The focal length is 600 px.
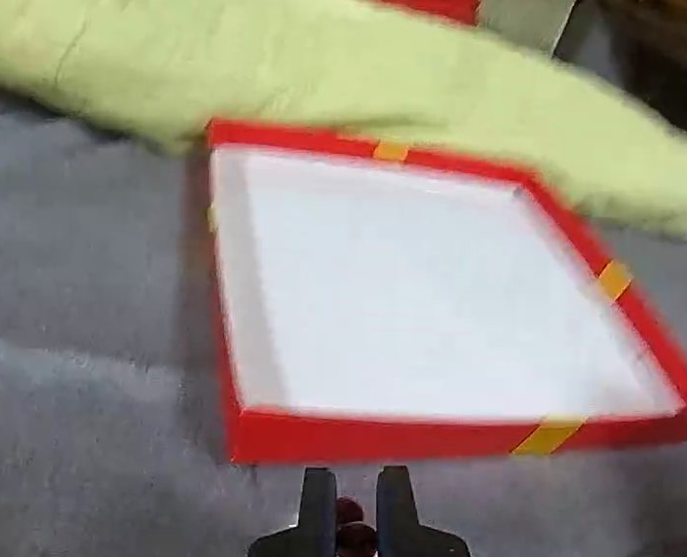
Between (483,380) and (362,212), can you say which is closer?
(483,380)

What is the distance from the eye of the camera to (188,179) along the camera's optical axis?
37.8 cm

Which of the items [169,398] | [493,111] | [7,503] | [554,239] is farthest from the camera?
[493,111]

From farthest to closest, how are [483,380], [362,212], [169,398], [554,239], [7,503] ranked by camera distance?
1. [554,239]
2. [362,212]
3. [483,380]
4. [169,398]
5. [7,503]

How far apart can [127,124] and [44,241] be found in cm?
13.3

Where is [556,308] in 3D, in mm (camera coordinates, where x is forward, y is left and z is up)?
(364, -136, -17)

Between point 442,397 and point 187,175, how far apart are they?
0.733 ft

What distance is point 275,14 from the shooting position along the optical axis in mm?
442

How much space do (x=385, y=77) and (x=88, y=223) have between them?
0.255 meters

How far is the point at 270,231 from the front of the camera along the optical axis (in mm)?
344

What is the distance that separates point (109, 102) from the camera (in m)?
0.371

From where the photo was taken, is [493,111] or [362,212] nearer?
[362,212]

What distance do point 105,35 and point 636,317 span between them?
0.390 meters

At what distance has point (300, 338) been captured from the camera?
275 millimetres

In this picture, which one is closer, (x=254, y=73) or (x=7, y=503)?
(x=7, y=503)

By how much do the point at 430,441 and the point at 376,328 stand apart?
0.262 feet

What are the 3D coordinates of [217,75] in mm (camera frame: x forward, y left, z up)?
(387, 85, 140)

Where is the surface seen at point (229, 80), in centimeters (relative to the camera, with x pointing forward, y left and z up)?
(39.2, 7.8, 13.7)

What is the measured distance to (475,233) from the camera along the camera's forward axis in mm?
411

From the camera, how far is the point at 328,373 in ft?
0.856

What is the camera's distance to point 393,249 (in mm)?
361

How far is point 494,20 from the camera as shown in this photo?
3.244 feet

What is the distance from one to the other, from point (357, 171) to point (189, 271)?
0.582 ft
